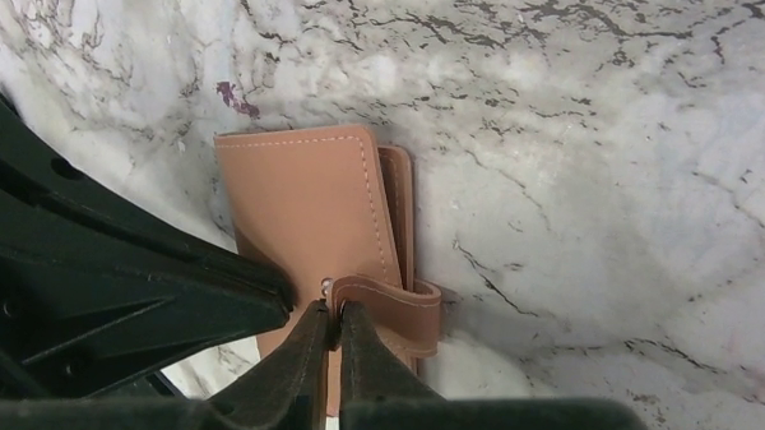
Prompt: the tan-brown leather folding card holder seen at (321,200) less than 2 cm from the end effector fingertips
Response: no

